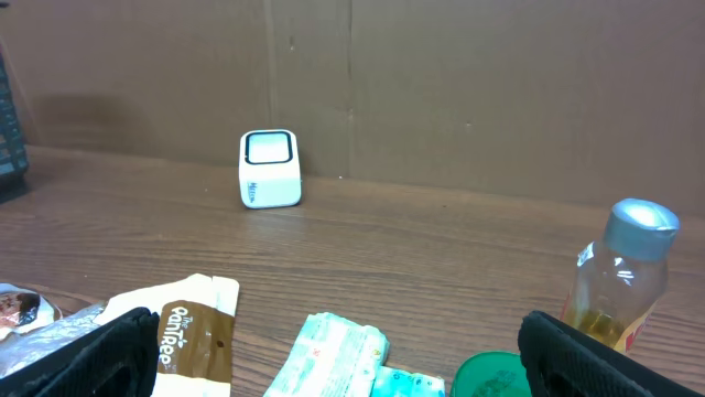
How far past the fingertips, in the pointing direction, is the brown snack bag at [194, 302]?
17.8cm.
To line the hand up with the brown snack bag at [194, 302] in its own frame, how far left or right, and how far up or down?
14.0cm left / 14.7cm down.
